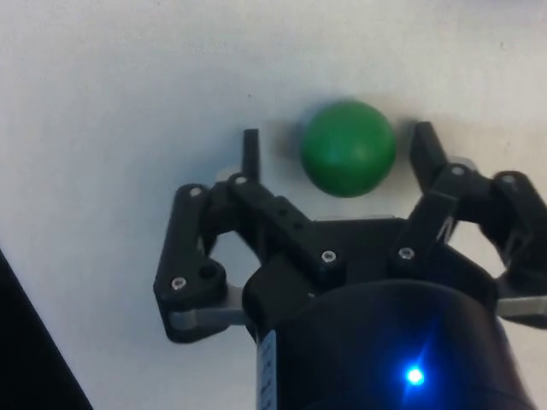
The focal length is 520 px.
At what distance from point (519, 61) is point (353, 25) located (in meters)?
0.076

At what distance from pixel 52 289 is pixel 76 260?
0.123 feet

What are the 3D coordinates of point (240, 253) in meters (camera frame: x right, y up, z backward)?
(-0.021, -0.024, -0.318)

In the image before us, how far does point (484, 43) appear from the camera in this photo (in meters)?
0.228

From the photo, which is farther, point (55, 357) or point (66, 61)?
point (55, 357)

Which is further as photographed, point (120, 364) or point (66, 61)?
point (120, 364)

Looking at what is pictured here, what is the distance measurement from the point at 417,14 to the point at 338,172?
0.074m

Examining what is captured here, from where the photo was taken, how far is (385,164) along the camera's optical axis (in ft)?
0.748

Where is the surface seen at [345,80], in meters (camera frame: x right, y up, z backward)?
(0.033, 0.062, -0.242)

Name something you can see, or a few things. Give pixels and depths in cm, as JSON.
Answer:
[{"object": "ball", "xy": [347, 149], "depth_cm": 22.1}]

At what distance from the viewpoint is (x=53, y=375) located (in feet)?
1.359

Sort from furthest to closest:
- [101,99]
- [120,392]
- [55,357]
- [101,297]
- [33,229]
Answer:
[120,392], [55,357], [101,297], [33,229], [101,99]

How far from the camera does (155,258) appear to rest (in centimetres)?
32.6

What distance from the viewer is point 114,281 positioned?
341mm

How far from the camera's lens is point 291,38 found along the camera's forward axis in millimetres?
231

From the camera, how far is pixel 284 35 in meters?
0.230

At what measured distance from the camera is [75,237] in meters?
0.318

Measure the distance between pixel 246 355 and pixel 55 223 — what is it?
166 millimetres
